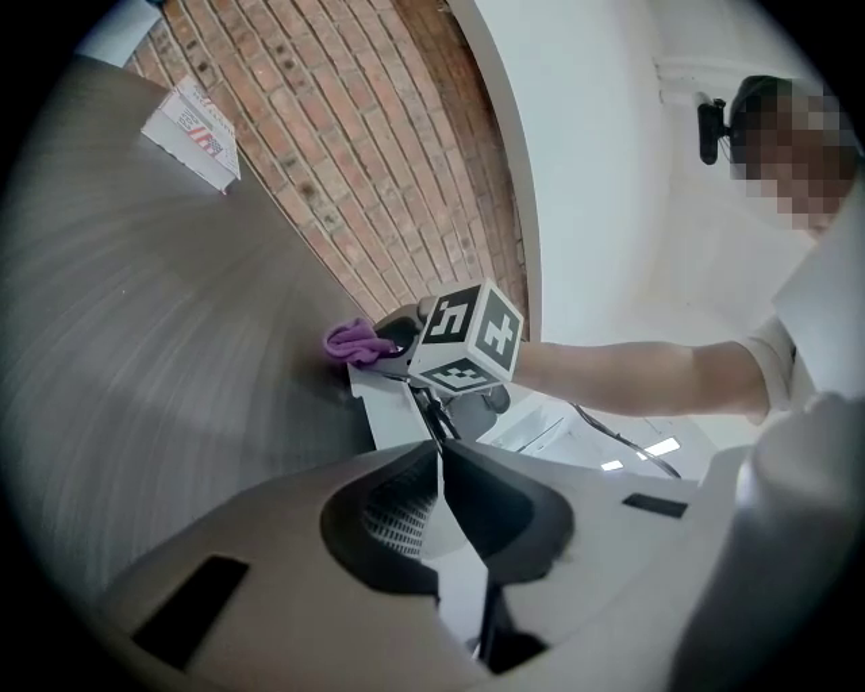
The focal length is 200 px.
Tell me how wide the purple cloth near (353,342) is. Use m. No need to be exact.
approx. 0.06 meters
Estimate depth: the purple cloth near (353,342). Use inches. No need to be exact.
approx. 10 inches
